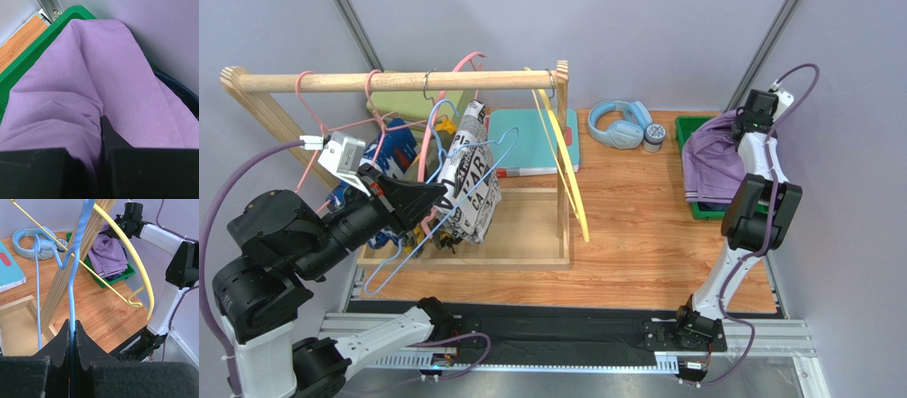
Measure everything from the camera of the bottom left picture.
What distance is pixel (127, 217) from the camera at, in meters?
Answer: 0.737 meters
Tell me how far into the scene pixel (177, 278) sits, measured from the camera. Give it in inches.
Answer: 22.7 inches
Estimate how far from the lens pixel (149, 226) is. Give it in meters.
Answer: 0.662 meters
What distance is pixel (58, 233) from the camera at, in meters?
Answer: 1.030 meters
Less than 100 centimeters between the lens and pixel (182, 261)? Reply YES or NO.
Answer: YES
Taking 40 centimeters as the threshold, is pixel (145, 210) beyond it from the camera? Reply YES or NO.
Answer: YES
